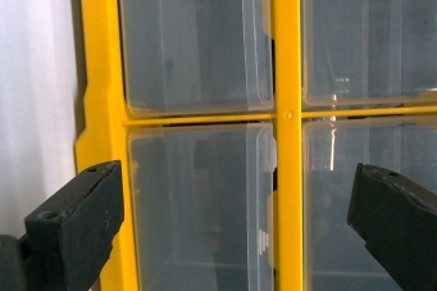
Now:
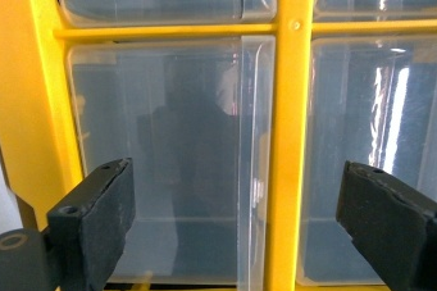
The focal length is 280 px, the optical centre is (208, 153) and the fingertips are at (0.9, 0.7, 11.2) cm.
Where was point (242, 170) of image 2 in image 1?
[249, 223]
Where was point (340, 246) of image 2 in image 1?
out of view
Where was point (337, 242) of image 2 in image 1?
out of view
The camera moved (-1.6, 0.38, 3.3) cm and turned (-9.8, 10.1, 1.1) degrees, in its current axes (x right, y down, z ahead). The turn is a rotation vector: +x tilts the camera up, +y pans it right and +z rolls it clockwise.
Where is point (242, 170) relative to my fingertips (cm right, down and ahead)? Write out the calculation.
Same point in image 1: (249, 223)
Lens distortion: small
Without the rotation = (249, 223) rotated by (9.8, -10.1, -1.1) degrees = (200, 173)
Shift in x = 200 − 242 = -42 px
Pixels from centre = 200 − 208 = -8 px
Depth = (focal length × move right − pixels from centre × move ahead) / shift = (280 × (-1.6) − (-8) × 3.3) / (-42) = (-448 − (-26.4)) / (-42) = -421.6 / (-42) = 10.0 cm
Right of the camera = (x − centre x) × depth / focal length = (242 − 208) × 10.0 / 280 = 1.2 cm
Down from the camera = (y − centre y) × depth / focal length = (170 − 153) × 10.0 / 280 = 0.6 cm
Offset = (right, down, depth) − fingertips = (1.2, 0.6, 10.0) − (0.9, 0.7, 11.2) = (0.3, -0.1, -1.2) cm
Is that point where the fingertips would close? yes
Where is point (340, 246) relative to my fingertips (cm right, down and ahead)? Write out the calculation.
Same point in image 1: out of view, so can't triangulate
Estimated depth ≈ 12.6 cm
Right of the camera = (x − centre x) × depth / focal length = (340 − 208) × 12.6 / 280 = 5.9 cm
Down from the camera = (y − centre y) × depth / focal length = (246 − 153) × 12.6 / 280 = 4.2 cm
Offset = (right, down, depth) − fingertips = (5.9, 4.2, 12.6) − (0.9, 0.7, 11.2) = (5.0, 3.5, 1.4) cm
Is that point where the fingertips would close? no
